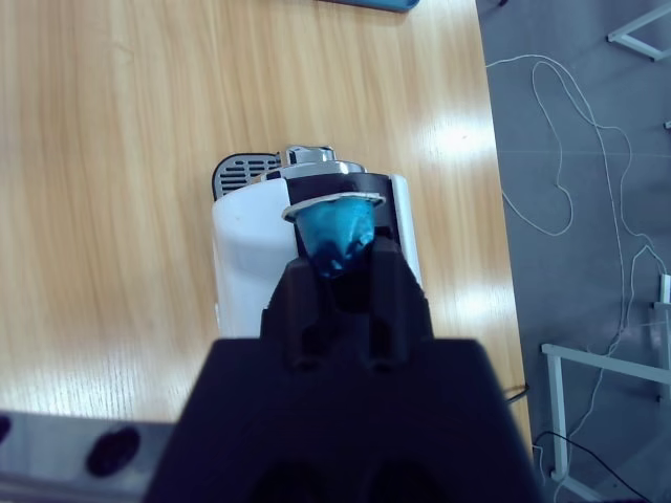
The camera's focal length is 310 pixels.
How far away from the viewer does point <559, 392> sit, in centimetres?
Approx. 156.7 centimetres.

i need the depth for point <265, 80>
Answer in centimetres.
Approx. 33.2 centimetres.

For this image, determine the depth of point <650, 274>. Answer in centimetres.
Approx. 204.8 centimetres.

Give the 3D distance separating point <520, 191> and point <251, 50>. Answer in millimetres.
Approx. 1560 millimetres.

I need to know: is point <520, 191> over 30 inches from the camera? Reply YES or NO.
YES.

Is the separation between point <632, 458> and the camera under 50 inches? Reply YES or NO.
NO.

